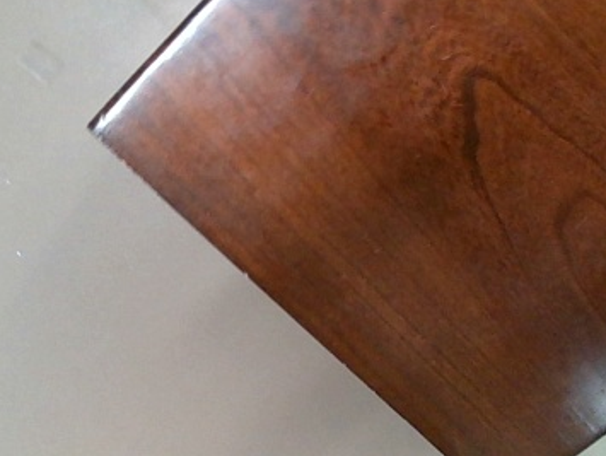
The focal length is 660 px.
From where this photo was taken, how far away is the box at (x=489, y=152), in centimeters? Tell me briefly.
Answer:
Looks like 34.1 centimetres.
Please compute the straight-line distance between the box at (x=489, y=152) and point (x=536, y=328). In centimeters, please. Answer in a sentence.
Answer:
I get 10.8 centimetres.
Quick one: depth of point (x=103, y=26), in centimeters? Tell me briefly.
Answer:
About 51.6 centimetres from the camera.
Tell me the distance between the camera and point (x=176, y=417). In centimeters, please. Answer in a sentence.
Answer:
It's roughly 63.1 centimetres from the lens.
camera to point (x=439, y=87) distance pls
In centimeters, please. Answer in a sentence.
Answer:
It's about 33.0 centimetres away.
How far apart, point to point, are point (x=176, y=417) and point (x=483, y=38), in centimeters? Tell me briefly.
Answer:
Straight line: 46.2 centimetres.
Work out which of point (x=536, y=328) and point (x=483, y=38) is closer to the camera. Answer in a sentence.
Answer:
Point (x=483, y=38) is closer to the camera.
